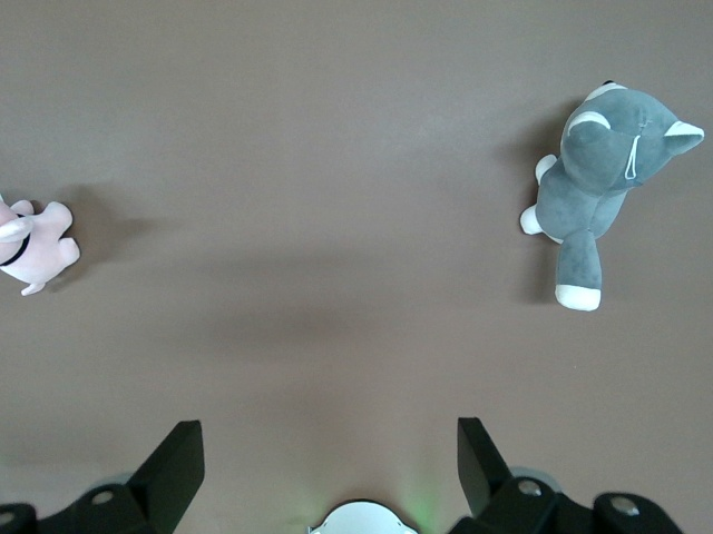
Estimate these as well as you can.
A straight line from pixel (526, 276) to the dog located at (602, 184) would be 187 mm long.
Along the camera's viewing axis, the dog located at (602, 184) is 491 mm out.
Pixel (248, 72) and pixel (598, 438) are 775 mm apart.
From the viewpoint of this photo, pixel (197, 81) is 601 mm away.
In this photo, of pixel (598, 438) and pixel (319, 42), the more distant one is pixel (598, 438).
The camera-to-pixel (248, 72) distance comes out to 596 mm.
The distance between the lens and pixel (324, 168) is 619 mm.
